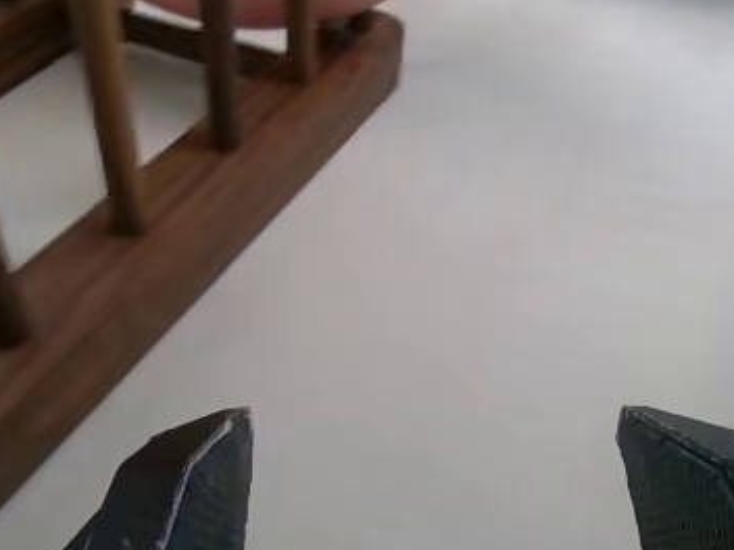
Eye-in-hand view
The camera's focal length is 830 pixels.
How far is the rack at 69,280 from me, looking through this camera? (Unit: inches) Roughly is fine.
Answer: 6 inches
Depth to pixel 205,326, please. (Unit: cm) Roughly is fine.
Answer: 18 centimetres
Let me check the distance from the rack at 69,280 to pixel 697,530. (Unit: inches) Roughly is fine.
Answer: 5 inches
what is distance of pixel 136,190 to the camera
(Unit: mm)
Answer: 164 millimetres
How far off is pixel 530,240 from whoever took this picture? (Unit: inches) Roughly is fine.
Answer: 8 inches
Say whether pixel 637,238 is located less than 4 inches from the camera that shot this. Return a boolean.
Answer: False
